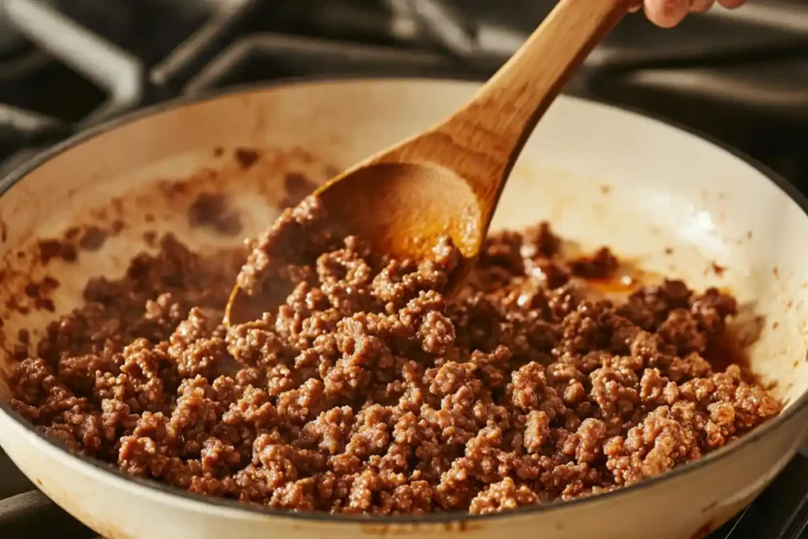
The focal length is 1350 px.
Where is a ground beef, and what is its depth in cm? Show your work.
Pixel: (390, 374)
Endpoints: (17, 368), (775, 402)
Apparent size = √((775 − 17)² + (402 − 368)²) = 759 px
Physical size ≈ 23.0 cm
Distance from the camera = focal length × physical size ÷ apparent size = 1350 × 23.0 ÷ 759 = 40.9 cm
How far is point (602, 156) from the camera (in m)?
0.499
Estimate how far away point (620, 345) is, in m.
0.441
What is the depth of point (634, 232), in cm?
49.4
